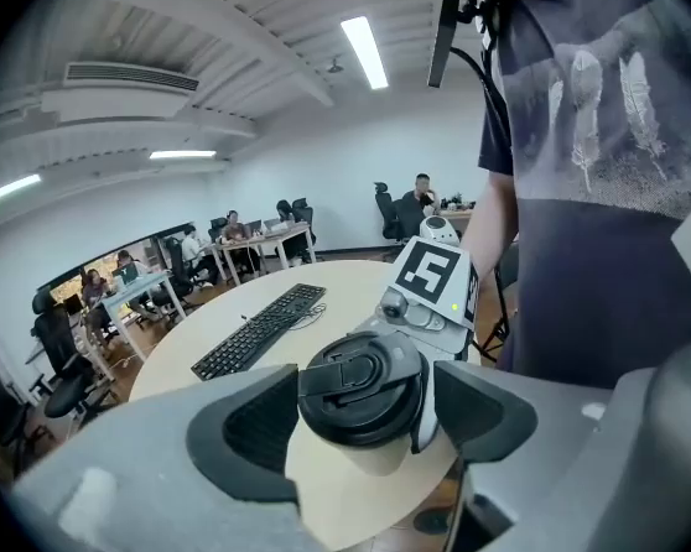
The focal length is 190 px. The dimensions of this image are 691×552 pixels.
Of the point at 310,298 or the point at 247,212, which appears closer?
the point at 310,298

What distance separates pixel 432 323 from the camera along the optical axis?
6.23 inches

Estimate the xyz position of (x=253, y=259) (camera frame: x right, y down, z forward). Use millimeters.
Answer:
(-1536, -274, 2972)

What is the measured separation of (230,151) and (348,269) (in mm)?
4414

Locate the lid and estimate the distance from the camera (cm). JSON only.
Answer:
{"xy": [358, 384], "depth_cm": 10.6}

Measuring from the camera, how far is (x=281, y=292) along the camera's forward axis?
27.11 inches

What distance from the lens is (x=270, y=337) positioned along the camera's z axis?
451 mm

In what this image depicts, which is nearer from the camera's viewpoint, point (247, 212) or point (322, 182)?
point (322, 182)

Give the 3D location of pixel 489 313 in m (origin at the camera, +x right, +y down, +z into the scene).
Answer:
(1.210, 0.327, 1.302)

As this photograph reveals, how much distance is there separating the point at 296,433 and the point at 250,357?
215 millimetres

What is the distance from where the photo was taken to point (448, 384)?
0.070m

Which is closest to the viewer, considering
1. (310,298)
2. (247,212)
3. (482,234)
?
(482,234)

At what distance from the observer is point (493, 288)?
1.569m

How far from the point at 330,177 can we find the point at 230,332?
3.098m

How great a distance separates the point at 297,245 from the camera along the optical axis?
2.921m

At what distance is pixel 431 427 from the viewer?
114 millimetres

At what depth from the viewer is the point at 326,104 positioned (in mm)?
2340

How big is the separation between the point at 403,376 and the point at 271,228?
2.662 m
